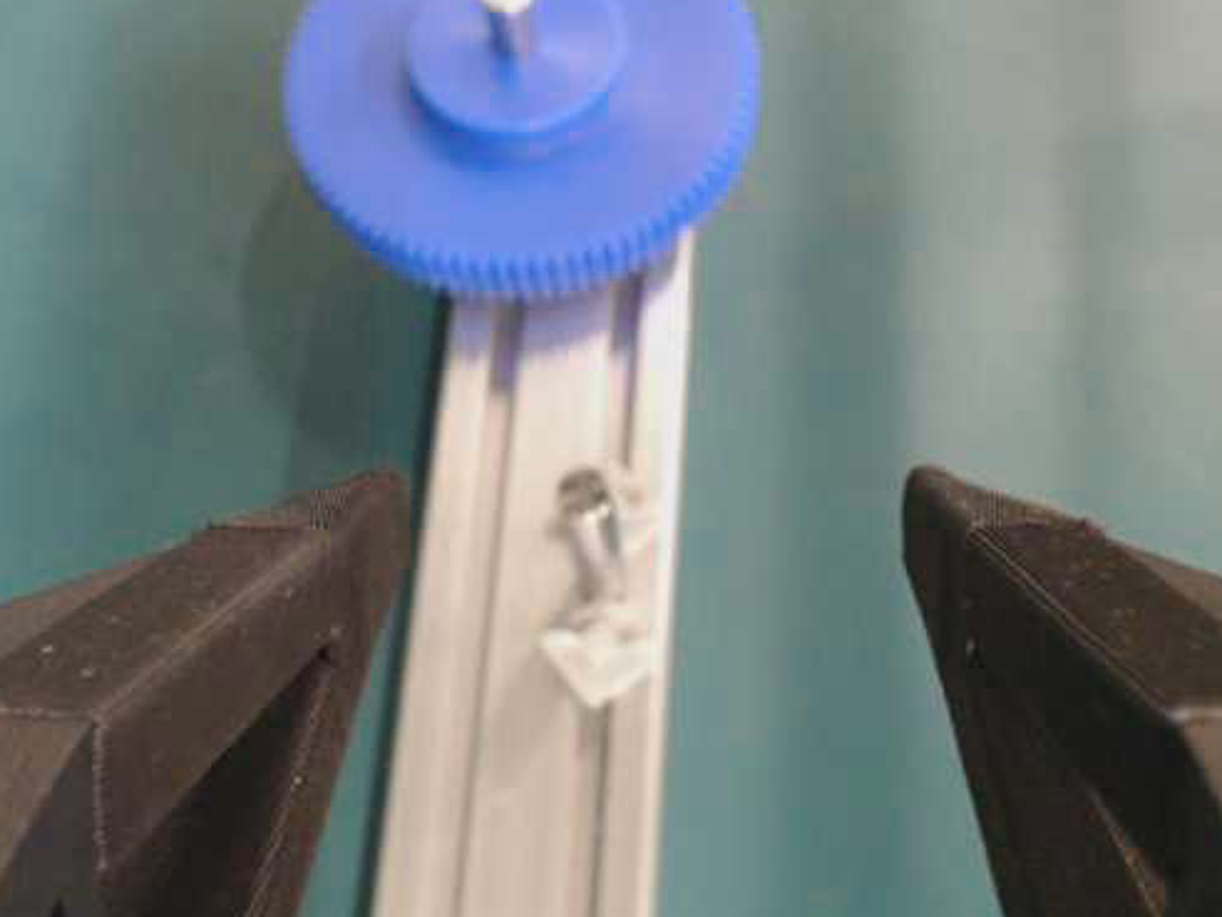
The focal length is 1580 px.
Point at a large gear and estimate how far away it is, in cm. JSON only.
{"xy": [525, 70], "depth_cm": 39.9}
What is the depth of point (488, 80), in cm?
39.8
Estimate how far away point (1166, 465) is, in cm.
41.2
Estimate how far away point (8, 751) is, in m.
0.093
